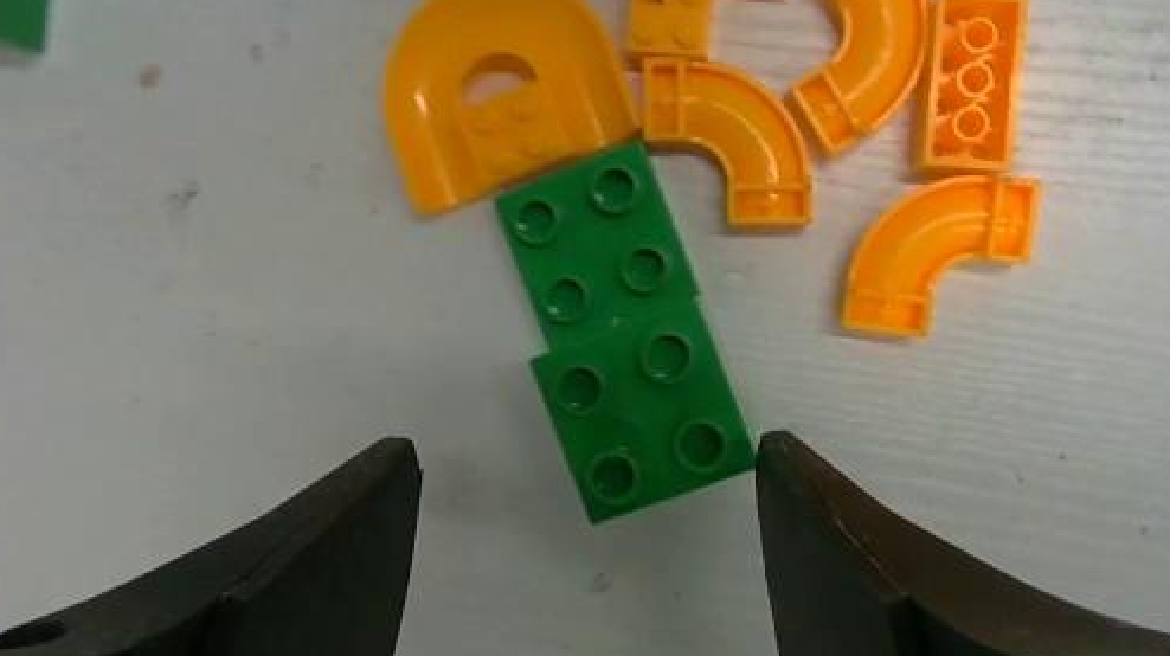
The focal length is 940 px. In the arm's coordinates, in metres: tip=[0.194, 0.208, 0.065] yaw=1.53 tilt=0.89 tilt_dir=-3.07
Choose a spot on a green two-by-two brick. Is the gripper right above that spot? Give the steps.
Green two-by-two brick: pixel (647, 420)
Going straight down, the gripper lands at: (613, 435)
Gap right in the image ≈ 0.006 m
Gap up in the image ≈ 0.002 m
Image right, in the arm's axes = (cos(yaw), sin(yaw)) = (cos(1.53), sin(1.53)) = (0.041, 0.999)
Image up, in the arm's axes = (-sin(yaw), cos(yaw)) = (-0.999, 0.041)
Move = gap right · image right + gap up · image up = 0.006 · (0.041, 0.999) + 0.002 · (-0.999, 0.041) = (-0.002, 0.006) m
Target = tip + move = (0.194, 0.208) + (-0.002, 0.006) = (0.192, 0.214) m
Distance to move = √((-0.002)² + 0.006²) = 0.006 m
Lined up (within 0.02 m)? 0.006 < 0.02, so yes
